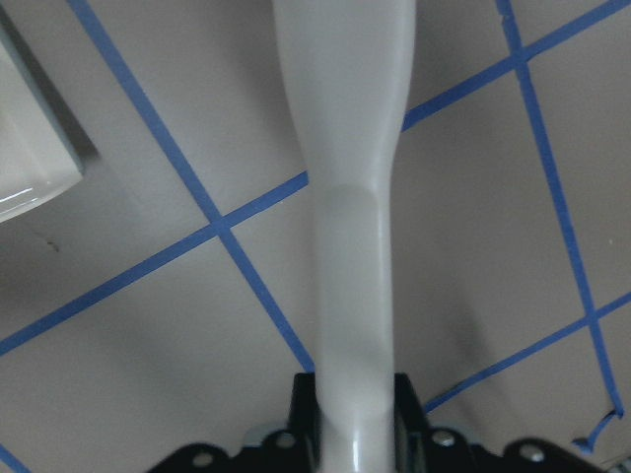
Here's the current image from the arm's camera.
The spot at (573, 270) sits 39.1 centimetres from the camera.
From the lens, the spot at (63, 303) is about 31.9 centimetres away.
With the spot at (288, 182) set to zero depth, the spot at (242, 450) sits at -20.7 centimetres.
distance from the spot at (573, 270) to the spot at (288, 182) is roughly 25.9 centimetres
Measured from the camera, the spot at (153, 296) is 33.0 centimetres away.
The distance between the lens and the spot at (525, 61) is 32.0 centimetres.
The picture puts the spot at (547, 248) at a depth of 37.8 centimetres.
